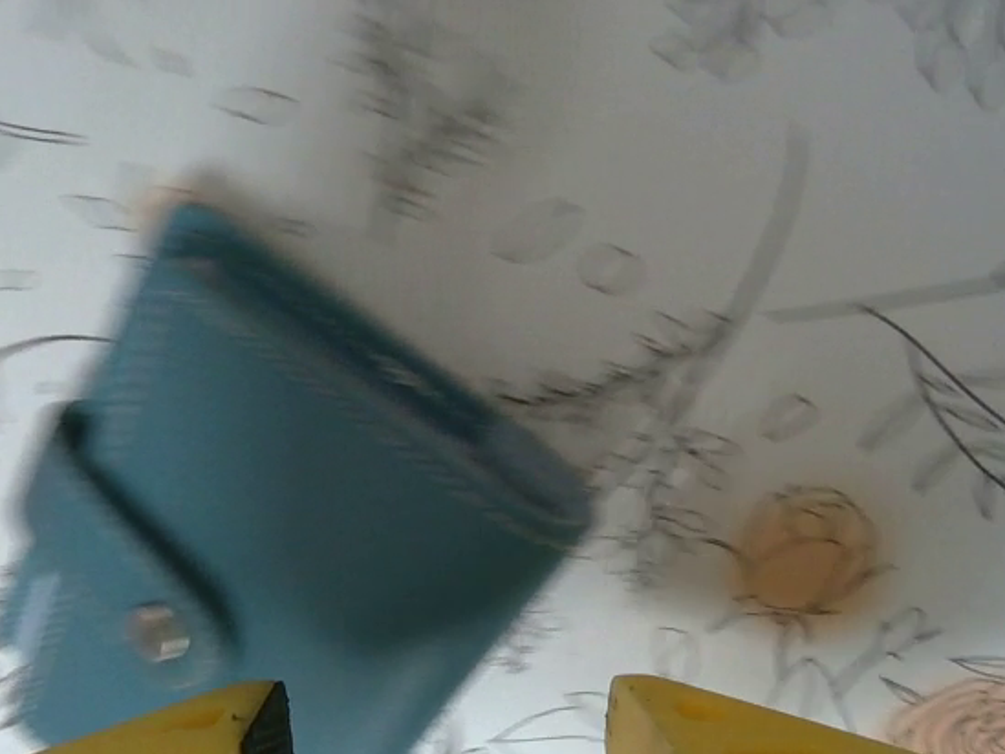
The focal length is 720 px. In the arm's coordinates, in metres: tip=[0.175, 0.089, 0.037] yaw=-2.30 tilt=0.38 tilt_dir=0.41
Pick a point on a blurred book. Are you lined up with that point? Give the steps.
Blurred book: pixel (288, 531)
Spot straight below the gripper: (466, 674)
Error right in the picture ≈ -0.026 m
Error up in the picture ≈ 0.020 m
Picture right, in the arm's axes = (cos(yaw), sin(yaw)) = (cos(-2.30), sin(-2.30)) = (-0.666, -0.746)
Picture up, in the arm's axes = (-sin(yaw), cos(yaw)) = (0.746, -0.666)
Move = error right · picture right + error up · picture up = -0.026 · (-0.666, -0.746) + 0.020 · (0.746, -0.666) = (0.032, 0.006) m
New position = tip + move = (0.175, 0.089) + (0.032, 0.006) = (0.207, 0.095) m
Length of the move = √(0.032² + 0.006²) = 0.033 m
Lined up (within 0.02 m)? 0.033 ≥ 0.02, so no
